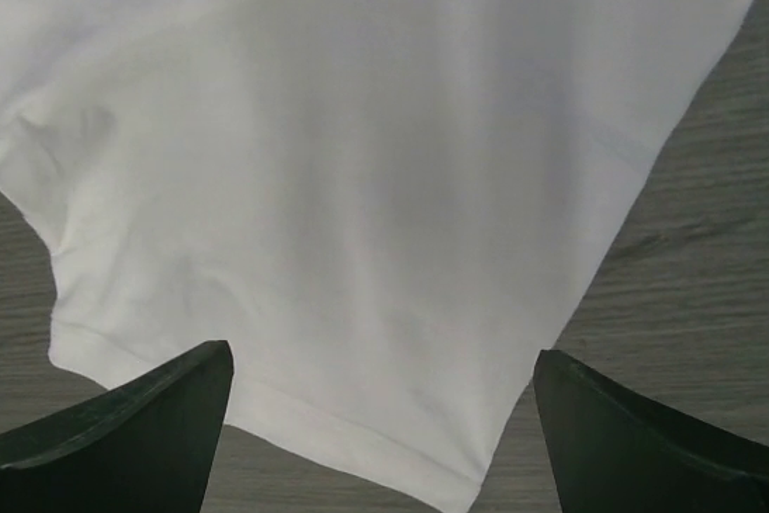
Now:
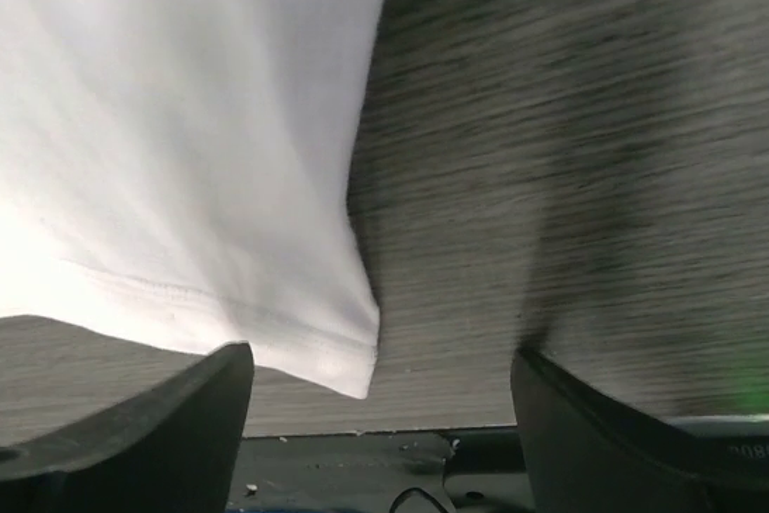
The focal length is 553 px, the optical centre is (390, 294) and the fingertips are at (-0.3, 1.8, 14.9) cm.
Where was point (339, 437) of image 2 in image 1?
out of view
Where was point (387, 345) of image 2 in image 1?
[486, 488]
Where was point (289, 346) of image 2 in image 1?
[420, 475]
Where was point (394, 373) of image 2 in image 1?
[482, 509]
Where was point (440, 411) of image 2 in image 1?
out of view
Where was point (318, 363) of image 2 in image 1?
[433, 494]
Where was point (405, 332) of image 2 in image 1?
[501, 481]
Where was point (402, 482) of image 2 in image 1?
out of view
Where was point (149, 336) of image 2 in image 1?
[319, 456]
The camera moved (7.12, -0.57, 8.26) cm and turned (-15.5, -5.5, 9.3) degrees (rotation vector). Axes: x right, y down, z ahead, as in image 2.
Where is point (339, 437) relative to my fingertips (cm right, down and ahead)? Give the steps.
Same point in image 1: out of view, so can't triangulate
Depth ≈ 19.5 cm
Right of the camera = (x - centre x) * depth / focal length = (339 - 390) * 19.5 / 553 = -1.8 cm
Down from the camera = (y - centre y) * depth / focal length = (437 - 294) * 19.5 / 553 = 5.0 cm
From the fingertips = (right, down, depth) - fingertips = (-1.8, 5.0, 19.5) - (-0.3, 1.8, 14.9) = (-1.5, 3.2, 4.6) cm
Between the fingers? no
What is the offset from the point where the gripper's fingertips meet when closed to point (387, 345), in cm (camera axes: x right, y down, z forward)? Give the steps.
Same point in image 1: (486, 488)
Lens distortion: small
Corrected for the turn = (486, 488) rotated by (15.5, 5.5, -9.3) degrees = (553, 313)
Parallax in x = 553 - 387 = 166 px
Pixels from centre = 553 - 390 = 163 px
Depth = (focal length * move right - pixels from centre * move ahead) / parallax = (553 * 7.12 - 163 * 8.26) / 166 = (3937.36 - 1346.38) / 166 = 2590.98 / 166 = 15.6 cm
Right of the camera = (x - centre x) * depth / focal length = (387 - 390) * 15.6 / 553 = -0.1 cm
Down from the camera = (y - centre y) * depth / focal length = (345 - 294) * 15.6 / 553 = 1.4 cm
From the fingertips = (right, down, depth) - fingertips = (-0.1, 1.4, 15.6) - (-0.3, 1.8, 14.9) = (0.2, -0.4, 0.7) cm
Between the fingers? maybe
